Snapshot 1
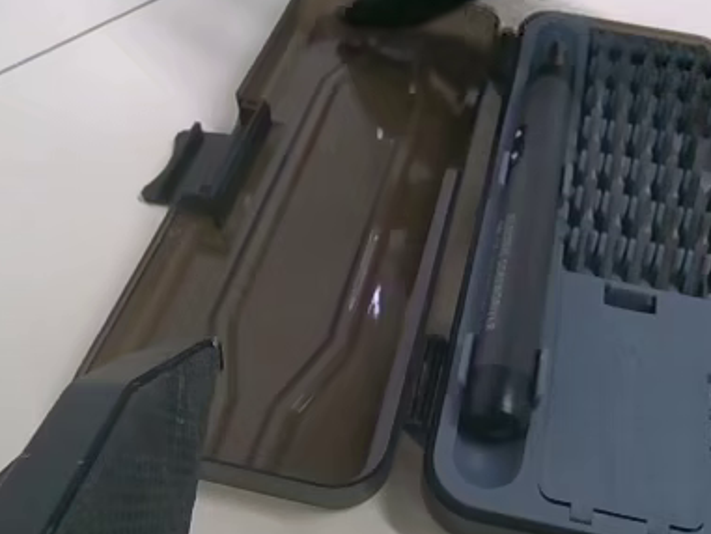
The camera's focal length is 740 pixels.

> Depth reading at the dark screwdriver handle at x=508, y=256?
20 cm
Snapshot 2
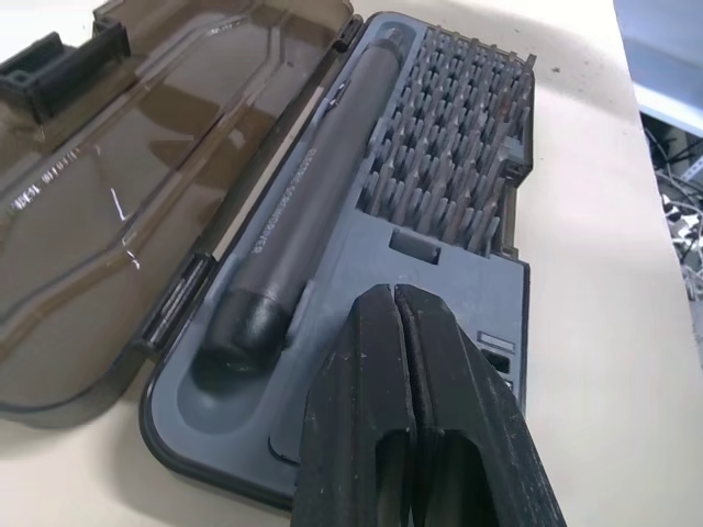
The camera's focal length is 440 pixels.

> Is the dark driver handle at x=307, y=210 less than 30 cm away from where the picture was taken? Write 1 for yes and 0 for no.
1
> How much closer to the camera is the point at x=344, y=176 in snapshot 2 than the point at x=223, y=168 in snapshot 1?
11 cm
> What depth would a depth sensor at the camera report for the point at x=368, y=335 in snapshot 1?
20 cm
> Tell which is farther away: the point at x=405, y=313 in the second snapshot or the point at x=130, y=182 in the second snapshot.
The point at x=130, y=182 in the second snapshot
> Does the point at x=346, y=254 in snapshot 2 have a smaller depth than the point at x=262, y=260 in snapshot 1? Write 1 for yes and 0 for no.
1
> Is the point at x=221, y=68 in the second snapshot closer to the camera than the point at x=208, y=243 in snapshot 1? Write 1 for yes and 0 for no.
1
